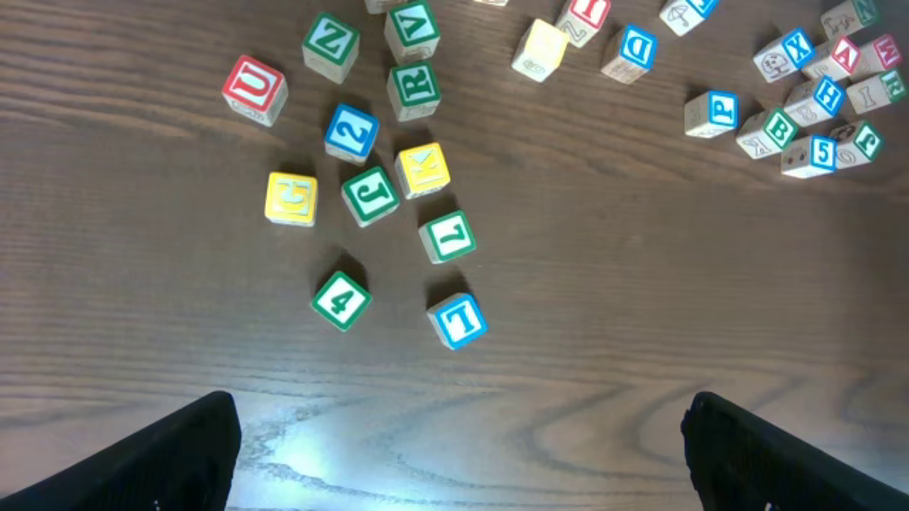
[request] Please say distance from gripper finger tip until the yellow block @ x=291, y=196.
[reply] About 24.4 centimeters.
[request] Sideways distance, fingertips to the blue-topped block @ x=355, y=125?
[reply] 7.0 centimeters to the left.
[request] How much more must the gripper move forward for its fingers to be level with the blue-topped block @ x=355, y=125?
[reply] About 25.1 centimeters.
[request] As the gripper's camera sees it, which way, up or down, to aim at the blue-topped block @ x=355, y=125?
[reply] Up.
